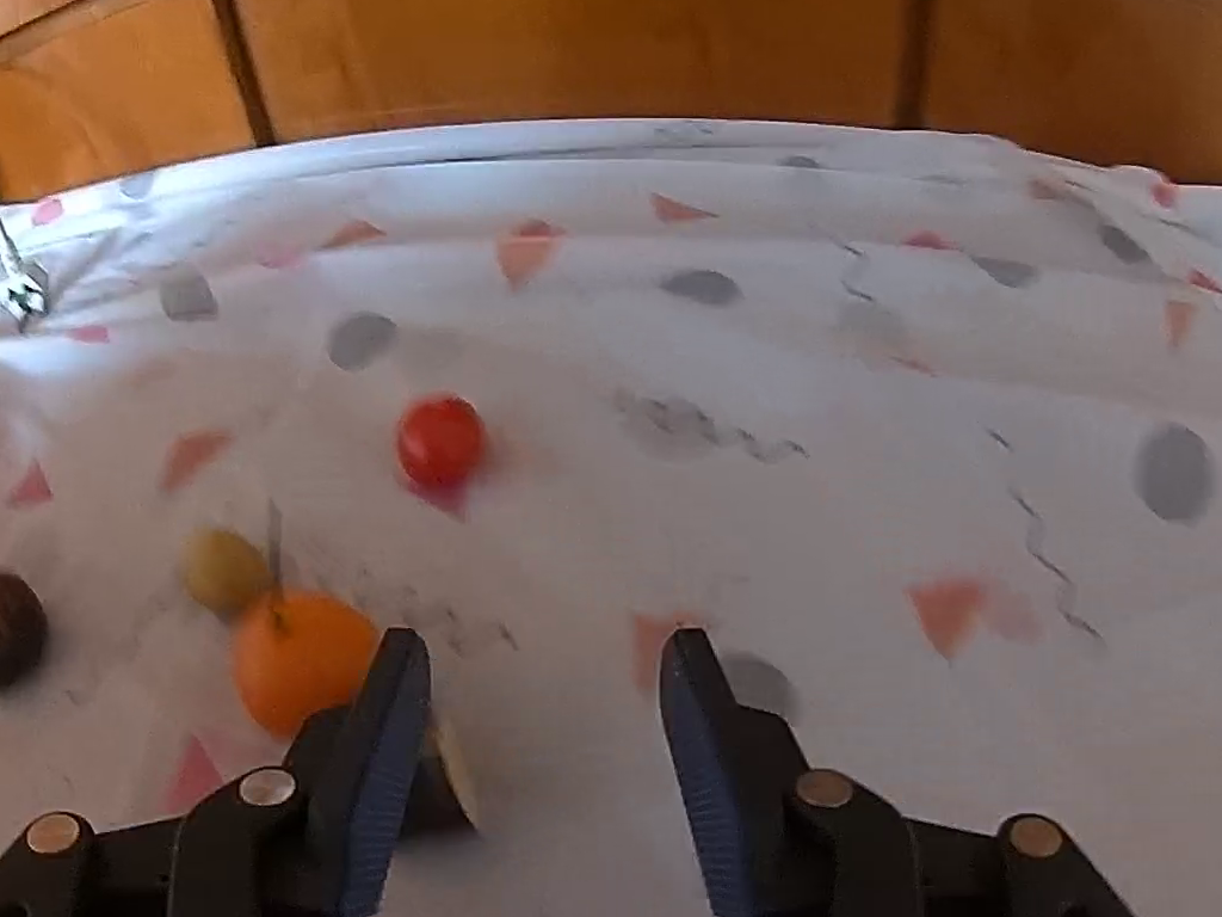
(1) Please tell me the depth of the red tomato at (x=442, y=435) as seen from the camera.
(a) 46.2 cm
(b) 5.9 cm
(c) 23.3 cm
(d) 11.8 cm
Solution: c
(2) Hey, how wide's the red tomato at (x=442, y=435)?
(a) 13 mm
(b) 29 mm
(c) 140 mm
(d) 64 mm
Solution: b
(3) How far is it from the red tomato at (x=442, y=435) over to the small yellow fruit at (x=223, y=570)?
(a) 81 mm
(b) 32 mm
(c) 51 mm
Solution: a
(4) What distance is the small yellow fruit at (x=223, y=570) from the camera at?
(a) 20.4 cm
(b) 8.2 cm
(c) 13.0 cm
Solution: a
